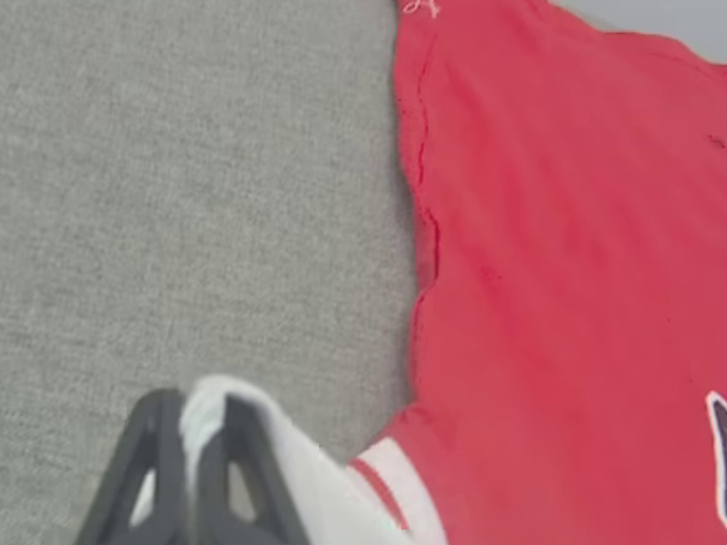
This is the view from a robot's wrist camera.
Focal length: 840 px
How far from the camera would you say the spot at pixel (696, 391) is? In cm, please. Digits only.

24.9

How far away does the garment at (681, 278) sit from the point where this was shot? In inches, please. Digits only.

11.1

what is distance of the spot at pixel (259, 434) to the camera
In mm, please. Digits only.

91

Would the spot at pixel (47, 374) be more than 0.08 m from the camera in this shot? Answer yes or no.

yes

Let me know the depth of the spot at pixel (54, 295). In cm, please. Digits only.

18.4

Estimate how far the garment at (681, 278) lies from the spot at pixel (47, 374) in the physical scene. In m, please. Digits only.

0.200

